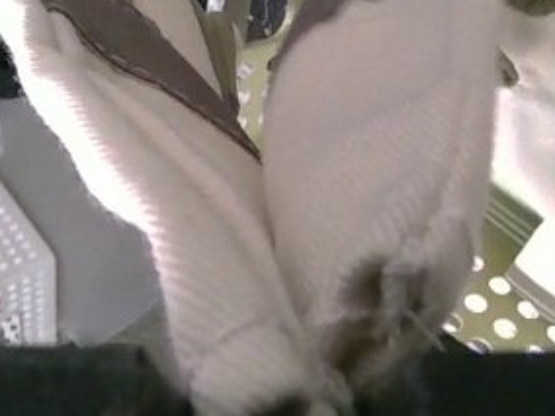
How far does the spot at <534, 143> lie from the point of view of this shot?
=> 10.1 inches
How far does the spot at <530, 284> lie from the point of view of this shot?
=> 11.7 inches
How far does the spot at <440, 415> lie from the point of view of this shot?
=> 1.3 inches
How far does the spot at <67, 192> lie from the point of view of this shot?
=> 29.9 inches
